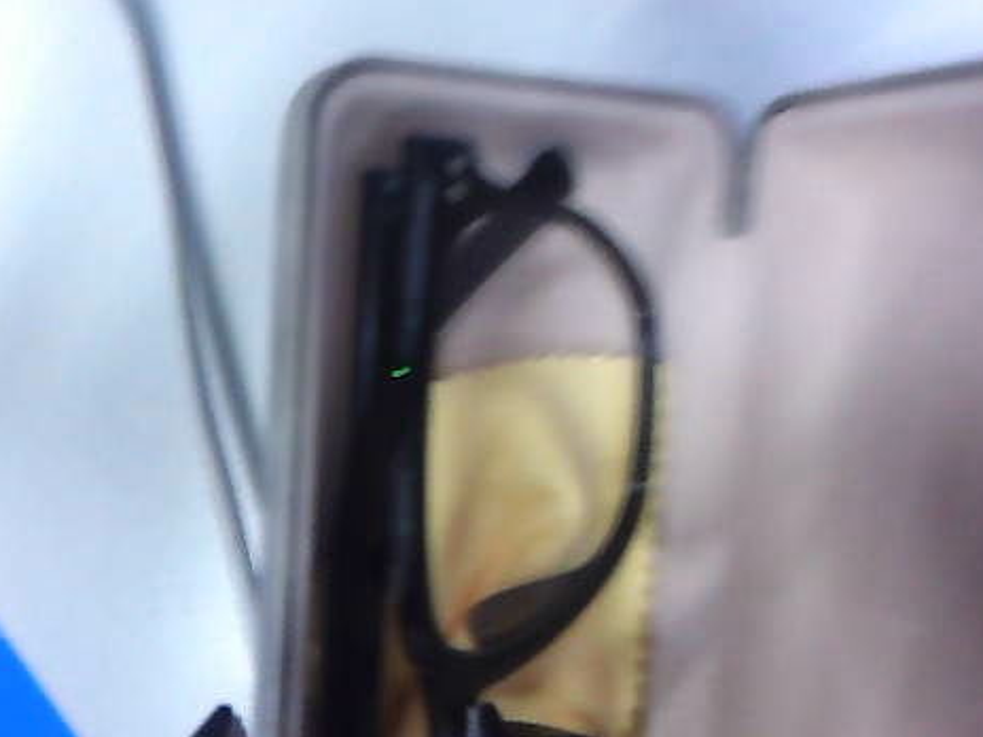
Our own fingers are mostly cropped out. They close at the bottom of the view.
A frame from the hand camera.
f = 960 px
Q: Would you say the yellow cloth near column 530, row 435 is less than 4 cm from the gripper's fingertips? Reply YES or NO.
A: NO
